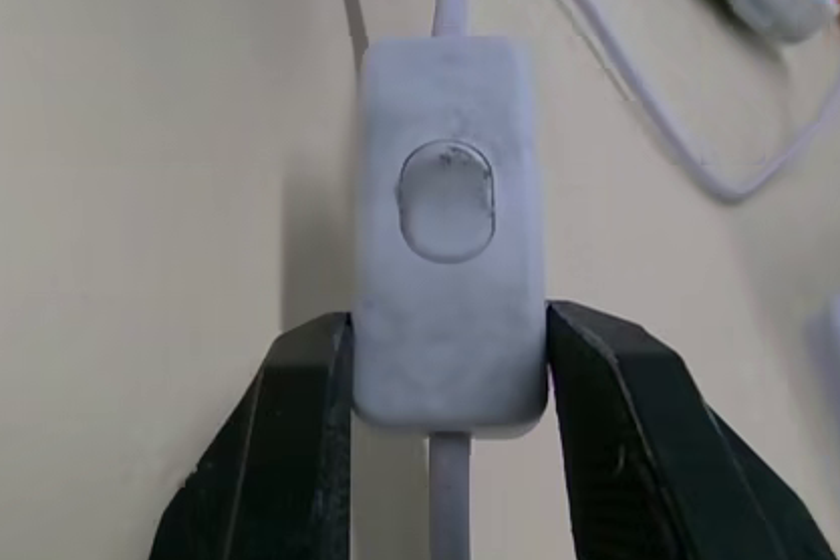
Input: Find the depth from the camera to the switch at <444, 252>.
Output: About 9.7 centimeters.
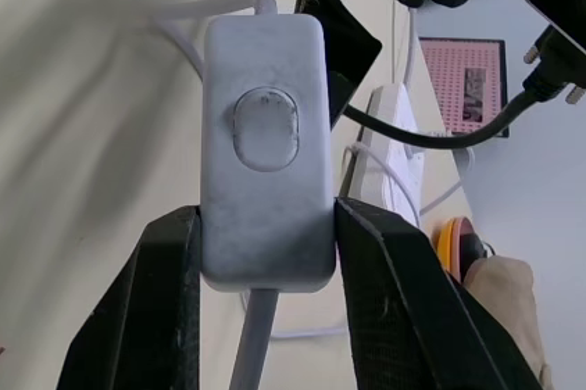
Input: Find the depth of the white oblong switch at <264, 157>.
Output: About 9.6 centimeters.
